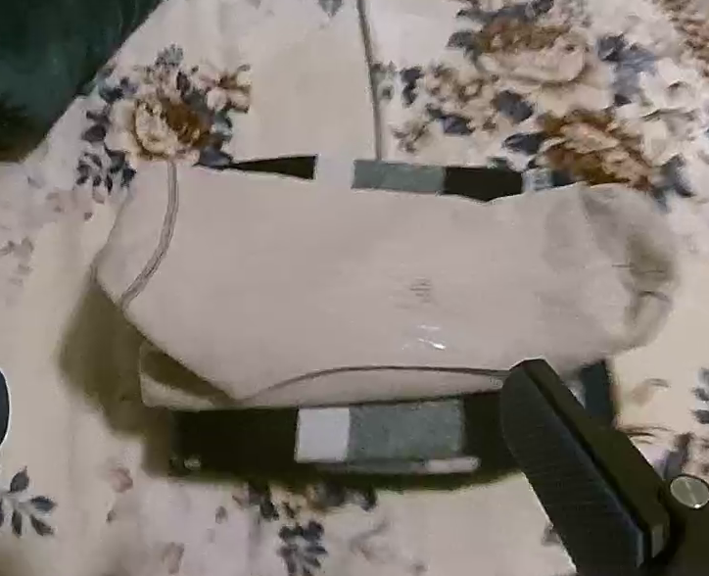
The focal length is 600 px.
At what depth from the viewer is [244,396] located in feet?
0.945

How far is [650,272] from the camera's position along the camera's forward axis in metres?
0.331

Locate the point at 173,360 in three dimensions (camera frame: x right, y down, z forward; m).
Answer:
(-0.091, 0.039, 0.299)

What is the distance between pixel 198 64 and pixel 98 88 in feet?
0.335

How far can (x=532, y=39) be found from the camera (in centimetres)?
63.1

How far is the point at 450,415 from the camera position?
1.076 feet

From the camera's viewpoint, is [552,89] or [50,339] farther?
[552,89]

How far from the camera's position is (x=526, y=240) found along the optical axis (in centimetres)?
35.7

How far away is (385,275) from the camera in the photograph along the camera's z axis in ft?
1.077

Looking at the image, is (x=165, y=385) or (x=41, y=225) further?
(x=41, y=225)

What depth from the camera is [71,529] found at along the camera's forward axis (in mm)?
342

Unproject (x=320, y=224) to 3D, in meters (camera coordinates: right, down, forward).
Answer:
(-0.019, -0.036, 0.341)

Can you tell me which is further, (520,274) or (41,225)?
(41,225)

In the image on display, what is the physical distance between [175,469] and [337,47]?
436mm

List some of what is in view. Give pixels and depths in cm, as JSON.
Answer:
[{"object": "black striped sock", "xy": [344, 434], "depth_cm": 31.4}, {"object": "white sock", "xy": [375, 278], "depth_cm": 32.6}]

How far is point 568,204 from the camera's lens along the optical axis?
0.378m

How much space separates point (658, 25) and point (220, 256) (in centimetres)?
70.7

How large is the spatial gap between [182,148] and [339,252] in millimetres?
238
